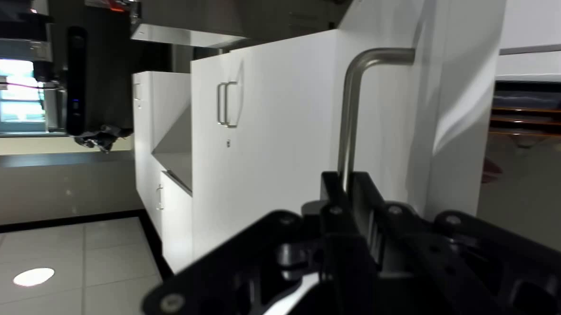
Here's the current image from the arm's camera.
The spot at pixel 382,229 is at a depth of 0.12 m.
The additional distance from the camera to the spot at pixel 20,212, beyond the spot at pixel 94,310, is 0.86 m.
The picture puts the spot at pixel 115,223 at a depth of 2.95 m.
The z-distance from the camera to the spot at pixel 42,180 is 2.79 m.
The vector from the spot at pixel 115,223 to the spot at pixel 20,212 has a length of 0.71 m.
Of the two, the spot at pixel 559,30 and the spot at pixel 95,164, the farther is the spot at pixel 95,164.
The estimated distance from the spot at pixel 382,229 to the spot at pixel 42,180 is 3.31 m.
